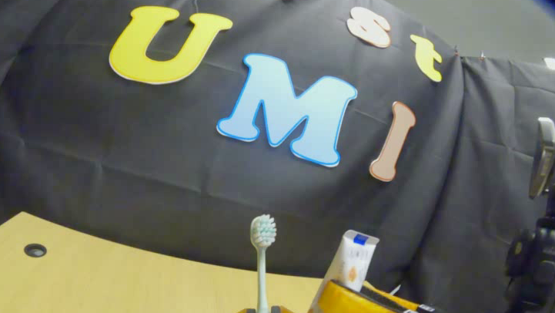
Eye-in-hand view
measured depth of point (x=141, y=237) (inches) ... 25.9
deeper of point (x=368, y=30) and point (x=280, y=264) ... point (x=368, y=30)
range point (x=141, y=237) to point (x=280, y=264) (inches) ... 19.3
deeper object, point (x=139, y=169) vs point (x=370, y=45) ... point (x=370, y=45)
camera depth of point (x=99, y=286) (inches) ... 14.2
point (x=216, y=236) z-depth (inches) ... 28.7
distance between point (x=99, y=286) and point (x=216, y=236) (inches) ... 16.5
